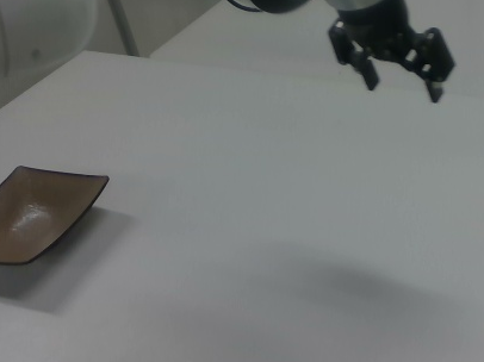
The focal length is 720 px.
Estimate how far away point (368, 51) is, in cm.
83.5
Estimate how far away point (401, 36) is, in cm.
79.8
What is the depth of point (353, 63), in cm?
88.5
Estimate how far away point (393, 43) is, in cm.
81.2
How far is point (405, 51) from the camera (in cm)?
81.3
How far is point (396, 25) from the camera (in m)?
0.783
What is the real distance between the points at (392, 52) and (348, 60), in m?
0.092
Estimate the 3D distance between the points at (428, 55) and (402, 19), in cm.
4.9
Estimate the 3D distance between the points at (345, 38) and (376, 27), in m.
0.093
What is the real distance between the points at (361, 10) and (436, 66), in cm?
10.8
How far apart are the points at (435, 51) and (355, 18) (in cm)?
9.7
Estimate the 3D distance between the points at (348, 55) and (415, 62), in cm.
10.2
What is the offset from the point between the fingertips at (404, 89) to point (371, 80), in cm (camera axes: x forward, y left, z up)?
1.7, 4.0, 1.3
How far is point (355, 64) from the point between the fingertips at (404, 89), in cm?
6.9
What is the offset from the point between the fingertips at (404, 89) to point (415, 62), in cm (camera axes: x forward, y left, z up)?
-7.1, -0.4, 2.8
